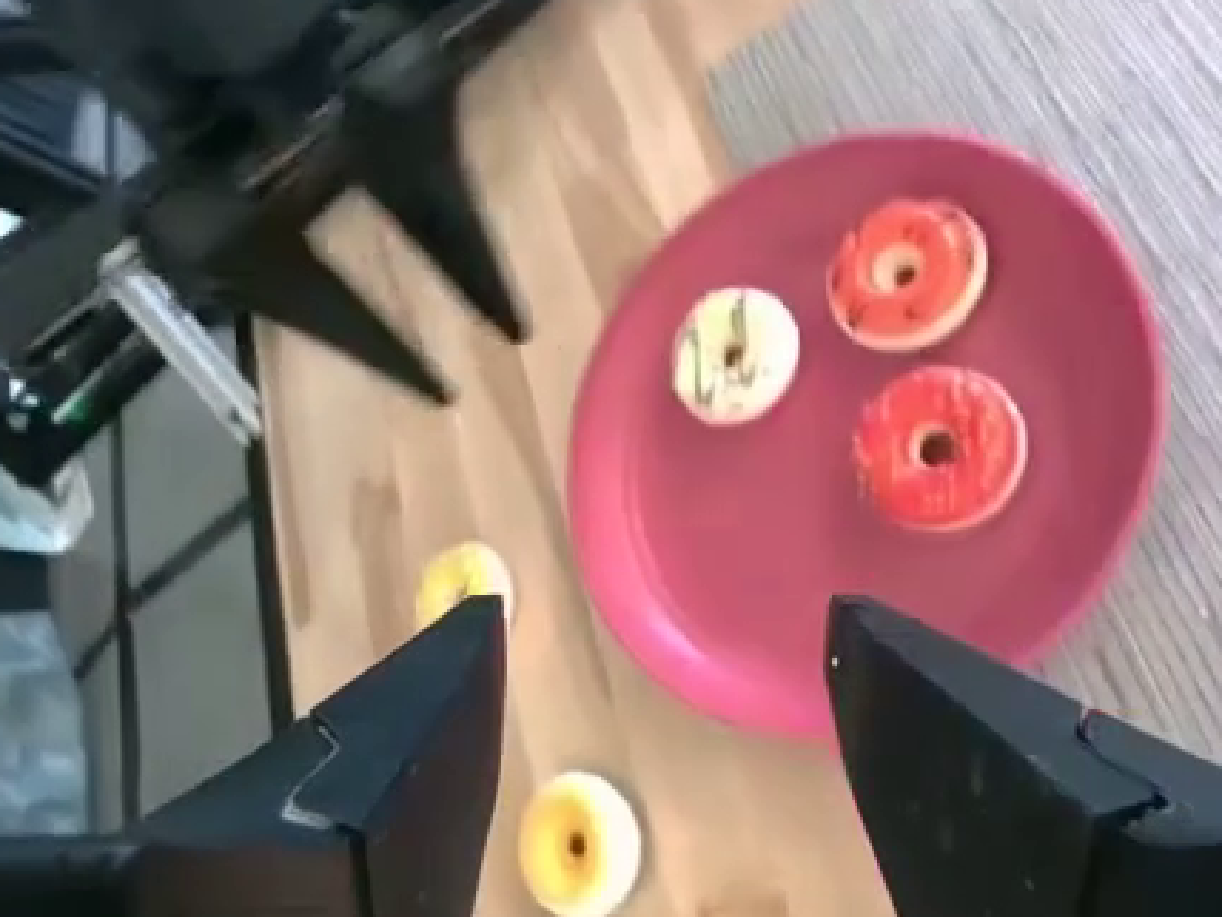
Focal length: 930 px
Q1. Suppose the wrist-camera picture is spun 180 degrees. Of the orange mini donut near (907,269) or the red-and-white donut near (938,434), which ends up closer to the image's bottom?
A1. The orange mini donut.

Q2. Would the orange mini donut near (907,269) have a smaller row number than the red-and-white donut near (938,434) in an image array where row 0 is the top?
A2. Yes.

